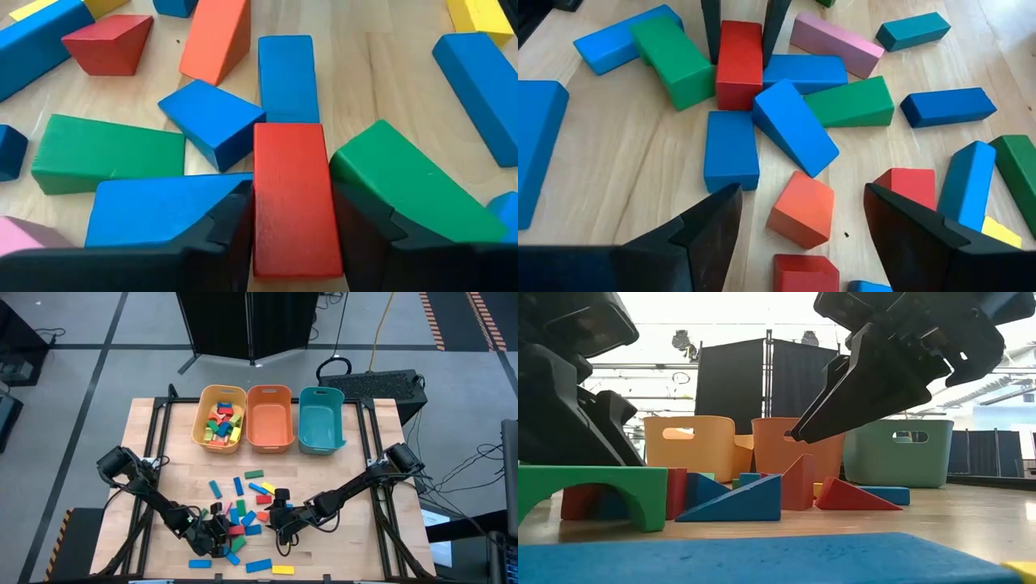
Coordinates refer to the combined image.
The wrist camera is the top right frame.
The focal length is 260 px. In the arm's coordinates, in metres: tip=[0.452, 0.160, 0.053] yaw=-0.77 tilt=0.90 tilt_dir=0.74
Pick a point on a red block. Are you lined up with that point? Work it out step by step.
Red block: at (803, 274)
Going straight down, the gripper lands at: (797, 206)
Offset right in the image ≈ 0.004 m
Offset up in the image ≈ -0.028 m
Image right, in the arm's axes = (cos(yaw), sin(yaw)) = (cos(-0.77), sin(-0.77)) = (0.718, -0.696)
Image up, in the arm's axes = (-sin(yaw), cos(yaw)) = (0.696, 0.718)
Move = offset right · image right + offset up · image up = 0.004 · (0.718, -0.696) + (-0.028) · (0.696, 0.718) = (-0.017, -0.023) m
Goal = tip + move = (0.452, 0.160) + (-0.017, -0.023) = (0.435, 0.137) m
Distance to move = √((-0.017)² + (-0.023)²) = 0.029 m
Lined up (within 0.02 m)? 0.029 ≥ 0.02, so no
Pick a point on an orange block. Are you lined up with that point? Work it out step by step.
Orange block: at (801, 207)
Going straight down, the gripper lands at: (797, 206)
Offset right in the image ≈ 0.002 m
Offset up in the image ≈ 0.001 m
Image right, in the arm's axes = (cos(yaw), sin(yaw)) = (cos(-0.77), sin(-0.77)) = (0.718, -0.696)
Image up, in the arm's axes = (-sin(yaw), cos(yaw)) = (0.696, 0.718)
Move = offset right · image right + offset up · image up = 0.002 · (0.718, -0.696) + 0.001 · (0.696, 0.718) = (0.002, -0.001) m
Goal = tip + move = (0.452, 0.160) + (0.002, -0.001) = (0.454, 0.159) m
Distance to move = √(0.002² + (-0.001)²) = 0.002 m
Lined up (within 0.02 m)? 0.002 < 0.02, so yes
